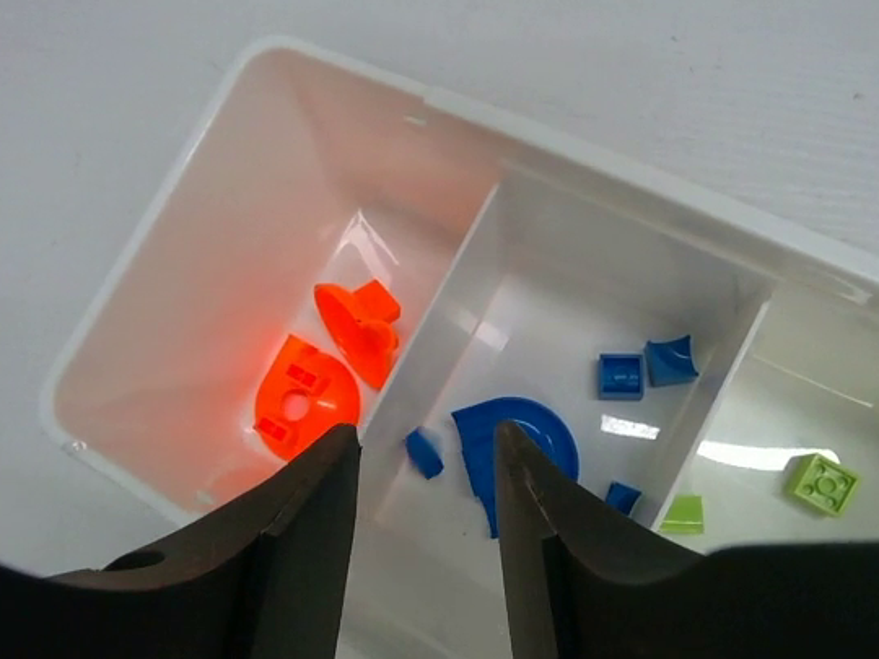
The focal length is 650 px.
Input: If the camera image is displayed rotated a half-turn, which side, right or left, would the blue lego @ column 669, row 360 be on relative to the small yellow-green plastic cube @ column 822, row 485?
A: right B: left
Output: A
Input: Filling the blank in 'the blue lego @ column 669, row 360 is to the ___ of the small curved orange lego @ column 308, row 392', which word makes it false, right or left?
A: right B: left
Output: B
